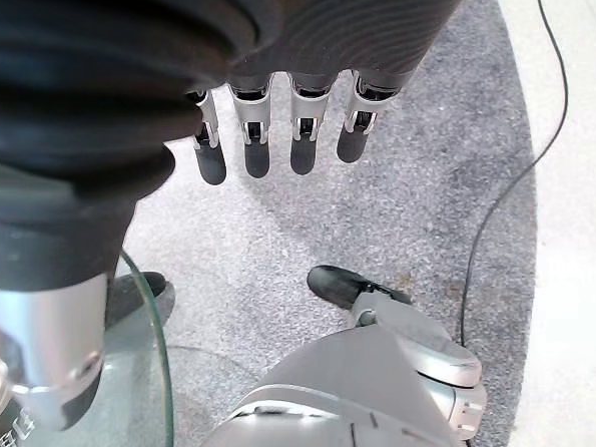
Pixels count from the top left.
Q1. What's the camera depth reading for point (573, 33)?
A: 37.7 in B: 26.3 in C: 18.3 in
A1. B: 26.3 in

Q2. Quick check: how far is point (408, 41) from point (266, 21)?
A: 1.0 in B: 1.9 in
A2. B: 1.9 in

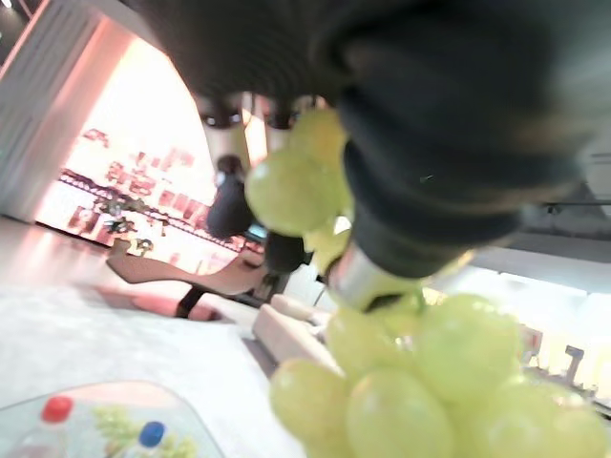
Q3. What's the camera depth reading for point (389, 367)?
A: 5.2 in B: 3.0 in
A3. B: 3.0 in

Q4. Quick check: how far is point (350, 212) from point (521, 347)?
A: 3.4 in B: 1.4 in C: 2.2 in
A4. C: 2.2 in

